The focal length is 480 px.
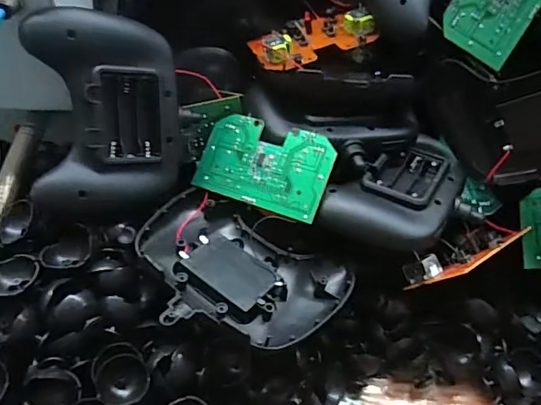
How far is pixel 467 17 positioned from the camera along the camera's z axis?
1.106 ft

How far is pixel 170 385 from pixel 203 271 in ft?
0.21

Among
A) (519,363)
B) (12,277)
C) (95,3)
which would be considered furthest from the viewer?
(95,3)

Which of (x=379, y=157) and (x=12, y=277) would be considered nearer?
(x=12, y=277)

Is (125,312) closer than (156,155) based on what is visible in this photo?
Yes

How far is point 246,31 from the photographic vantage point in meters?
0.37

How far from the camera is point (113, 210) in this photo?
0.971 feet

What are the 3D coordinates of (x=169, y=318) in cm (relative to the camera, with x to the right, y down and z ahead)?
(-5.2, 6.0, 24.5)

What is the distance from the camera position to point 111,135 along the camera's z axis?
0.29 meters

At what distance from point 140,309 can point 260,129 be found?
0.449 feet

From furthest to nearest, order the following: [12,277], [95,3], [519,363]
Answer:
[95,3] > [519,363] > [12,277]

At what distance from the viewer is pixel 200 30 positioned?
0.36 metres

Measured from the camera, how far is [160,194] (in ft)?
1.03

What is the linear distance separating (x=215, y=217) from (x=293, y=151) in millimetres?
72

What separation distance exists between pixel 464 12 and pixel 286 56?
12.9 centimetres

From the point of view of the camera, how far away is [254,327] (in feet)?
0.87

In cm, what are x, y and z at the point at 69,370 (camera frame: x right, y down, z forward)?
(-11.0, 9.2, 26.2)

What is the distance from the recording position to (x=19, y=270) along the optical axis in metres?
0.28

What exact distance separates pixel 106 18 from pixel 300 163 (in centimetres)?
14.3

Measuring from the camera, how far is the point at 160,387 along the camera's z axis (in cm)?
25.9

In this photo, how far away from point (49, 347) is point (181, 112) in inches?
6.44

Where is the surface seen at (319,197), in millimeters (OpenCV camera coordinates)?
(30, -3, 290)

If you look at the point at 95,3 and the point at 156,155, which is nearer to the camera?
the point at 156,155
